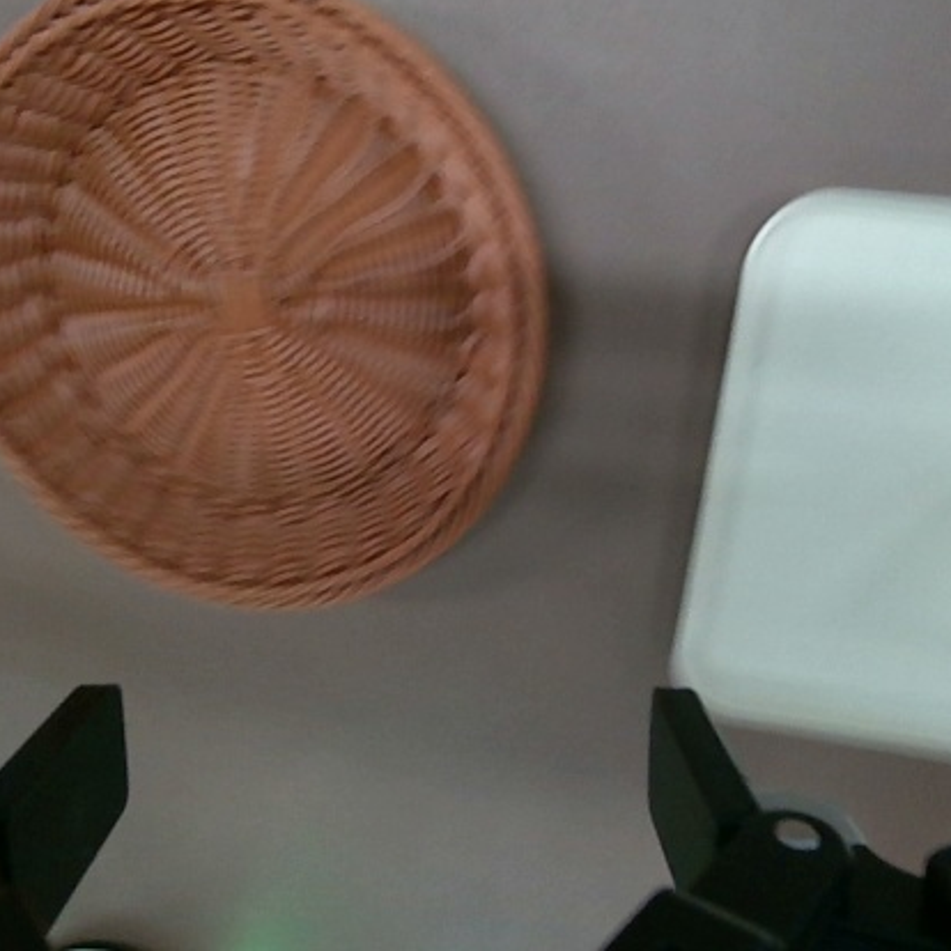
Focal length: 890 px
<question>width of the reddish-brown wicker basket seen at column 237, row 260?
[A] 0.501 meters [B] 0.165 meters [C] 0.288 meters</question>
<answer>[C]</answer>
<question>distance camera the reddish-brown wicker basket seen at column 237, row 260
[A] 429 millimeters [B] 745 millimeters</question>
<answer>[A]</answer>
